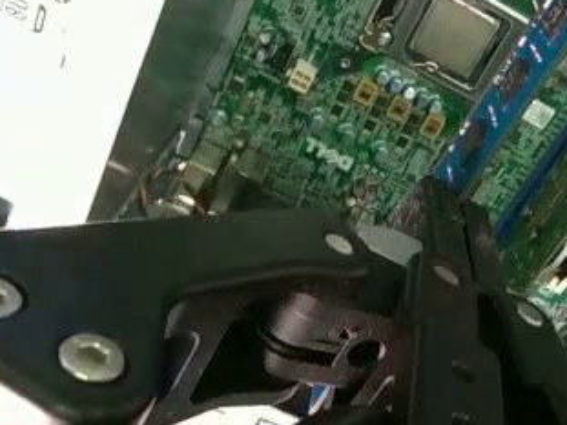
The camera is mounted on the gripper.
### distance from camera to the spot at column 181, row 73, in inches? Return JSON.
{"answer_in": 11.9}

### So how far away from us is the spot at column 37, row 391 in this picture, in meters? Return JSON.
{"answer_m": 0.071}

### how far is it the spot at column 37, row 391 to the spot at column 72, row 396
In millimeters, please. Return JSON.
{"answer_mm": 3}

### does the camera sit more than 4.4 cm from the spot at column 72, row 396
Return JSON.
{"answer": true}

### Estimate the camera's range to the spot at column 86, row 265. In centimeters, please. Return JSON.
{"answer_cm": 8.9}

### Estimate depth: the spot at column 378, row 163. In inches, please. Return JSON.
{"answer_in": 14.8}

